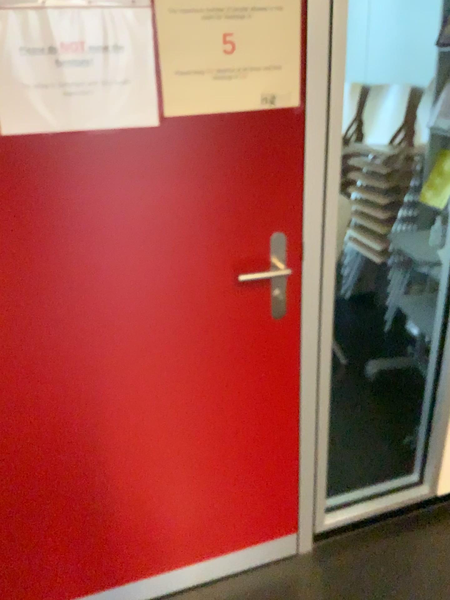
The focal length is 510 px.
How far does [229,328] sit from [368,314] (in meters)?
2.11

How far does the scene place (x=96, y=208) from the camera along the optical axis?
42.1 inches

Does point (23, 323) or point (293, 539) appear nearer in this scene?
point (23, 323)

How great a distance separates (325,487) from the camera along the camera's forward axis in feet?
6.40

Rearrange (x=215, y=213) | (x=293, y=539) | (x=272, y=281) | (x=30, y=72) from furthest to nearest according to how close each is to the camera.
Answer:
(x=293, y=539) > (x=272, y=281) > (x=215, y=213) > (x=30, y=72)

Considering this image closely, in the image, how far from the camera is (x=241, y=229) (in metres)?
1.19

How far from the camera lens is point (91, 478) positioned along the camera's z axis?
133 centimetres

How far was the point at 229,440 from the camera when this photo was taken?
1427mm

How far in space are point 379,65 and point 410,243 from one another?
104cm

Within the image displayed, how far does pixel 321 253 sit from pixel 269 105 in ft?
1.25

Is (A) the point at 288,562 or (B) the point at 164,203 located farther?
(A) the point at 288,562

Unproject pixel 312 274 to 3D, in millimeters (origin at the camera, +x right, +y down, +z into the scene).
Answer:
(222, -49, 1290)

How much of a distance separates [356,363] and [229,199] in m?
1.85

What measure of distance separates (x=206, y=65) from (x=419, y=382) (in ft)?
6.54

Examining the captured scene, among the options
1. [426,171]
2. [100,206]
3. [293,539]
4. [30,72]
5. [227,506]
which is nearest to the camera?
[30,72]

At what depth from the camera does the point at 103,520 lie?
140 centimetres

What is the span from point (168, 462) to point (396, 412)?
135 cm

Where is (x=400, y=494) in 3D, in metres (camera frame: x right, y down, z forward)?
(0.62, 0.70, 1.77)

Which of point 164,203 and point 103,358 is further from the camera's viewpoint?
point 103,358

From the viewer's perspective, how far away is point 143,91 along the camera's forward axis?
3.29 feet

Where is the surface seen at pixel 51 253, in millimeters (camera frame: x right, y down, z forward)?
(-365, -85, 1078)

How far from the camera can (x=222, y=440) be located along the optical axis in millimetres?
1419

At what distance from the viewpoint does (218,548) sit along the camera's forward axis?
1.58 m
